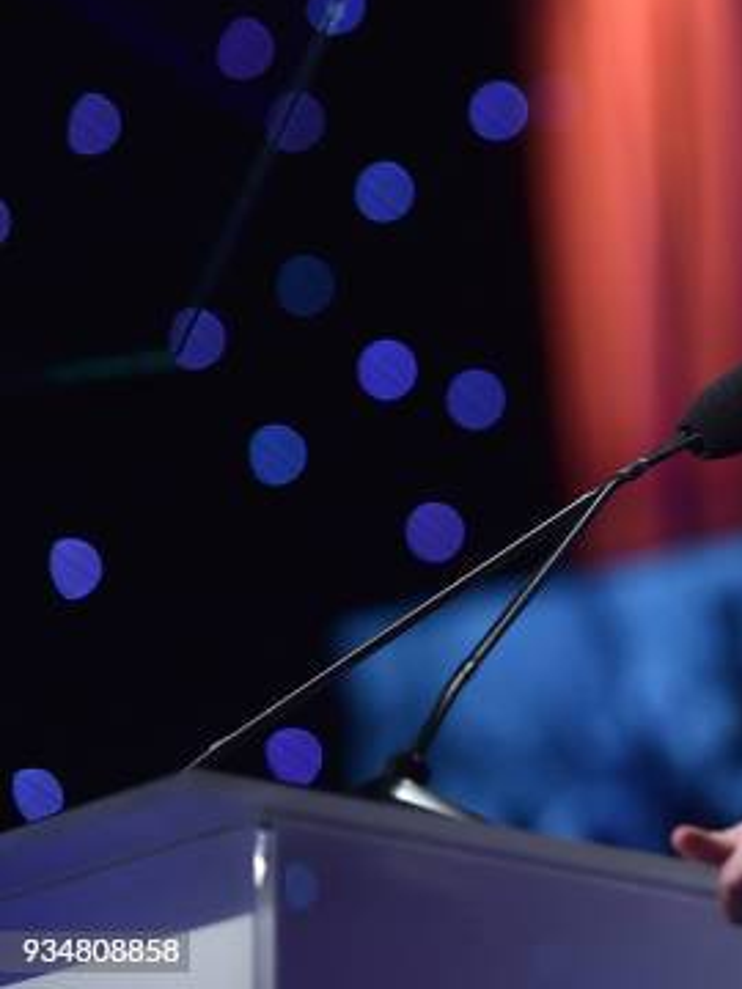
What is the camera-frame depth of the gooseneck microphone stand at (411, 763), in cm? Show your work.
Edges: (690, 435), (413, 808)
Physical span parallel to the image plane ≈ 24.0 cm
Span in the image = √((690 − 413)² + (808 − 435)²) = 465 px
Focal length ≈ 9370 px
Depth = focal length × physical span ÷ span in the image = 9370 × 24.0 ÷ 465 = 483.6 cm
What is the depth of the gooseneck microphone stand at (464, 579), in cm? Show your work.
Edges: (184, 767), (687, 437)
Physical span parallel to the image plane ≈ 31.5 cm
Span in the image = √((687 − 184)² + (767 − 437)²) = 602 px
Depth = focal length × physical span ÷ span in the image = 9370 × 31.5 ÷ 602 = 490.3 cm
